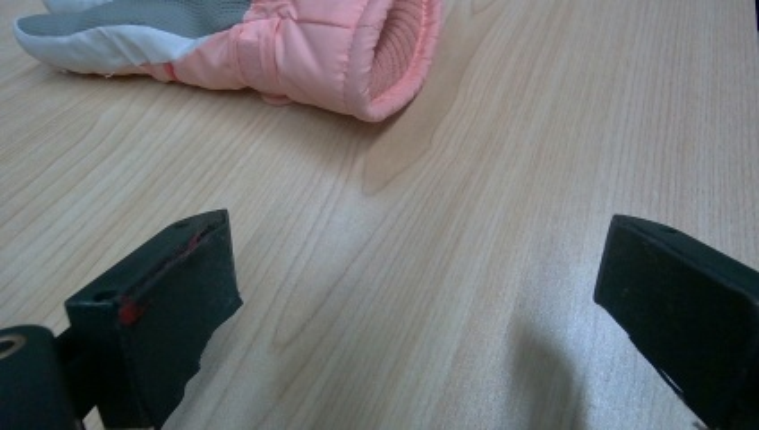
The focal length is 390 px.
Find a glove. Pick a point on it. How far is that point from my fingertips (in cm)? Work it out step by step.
Where the fingertips would meet: at (412, 241), depth: about 11.4 cm
Glove: at (333, 54), depth: about 13.3 cm
Ahead = object depth - fingertip depth = 13.3 - 11.4 = 1.9 cm
Right of the fingertips: about -2.5 cm
Down from the fingertips: about -6.3 cm
Total distance = sqrt(ahead^2 + right^2 + down^2) = sqrt(1.9^2 + (-2.5)^2 + (-6.3)^2) = 7.0 cm
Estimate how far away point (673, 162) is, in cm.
14.2
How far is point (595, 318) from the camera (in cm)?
11.2
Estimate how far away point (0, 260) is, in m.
0.135
